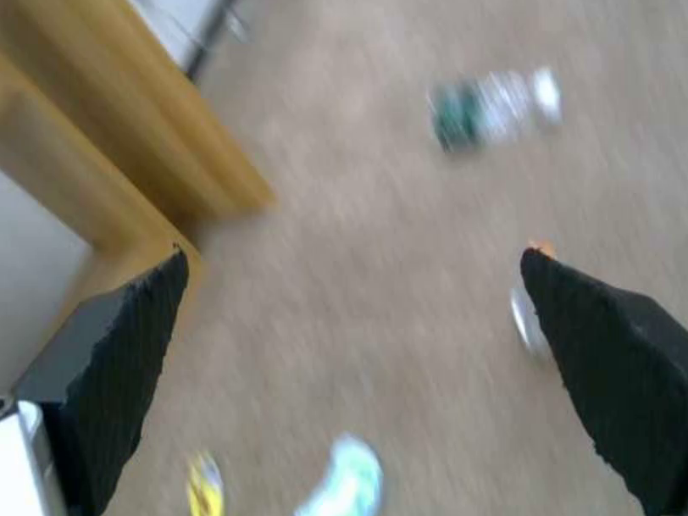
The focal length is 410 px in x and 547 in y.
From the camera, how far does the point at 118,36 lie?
0.564m

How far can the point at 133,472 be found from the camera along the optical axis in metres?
0.663

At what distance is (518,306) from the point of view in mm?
424

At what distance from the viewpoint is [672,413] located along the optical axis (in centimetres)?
7.7

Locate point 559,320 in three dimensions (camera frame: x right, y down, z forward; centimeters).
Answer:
(5.7, 1.2, 11.1)

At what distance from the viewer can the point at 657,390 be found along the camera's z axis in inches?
3.17

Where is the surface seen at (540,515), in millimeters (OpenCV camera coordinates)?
(164, 162, 347)

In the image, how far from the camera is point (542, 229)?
1.455ft

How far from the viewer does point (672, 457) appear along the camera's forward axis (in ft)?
0.253

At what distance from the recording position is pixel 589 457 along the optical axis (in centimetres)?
34.5

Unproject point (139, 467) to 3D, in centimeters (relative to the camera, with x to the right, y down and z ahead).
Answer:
(-33.9, 25.9, 65.5)

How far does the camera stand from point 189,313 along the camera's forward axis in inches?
29.39
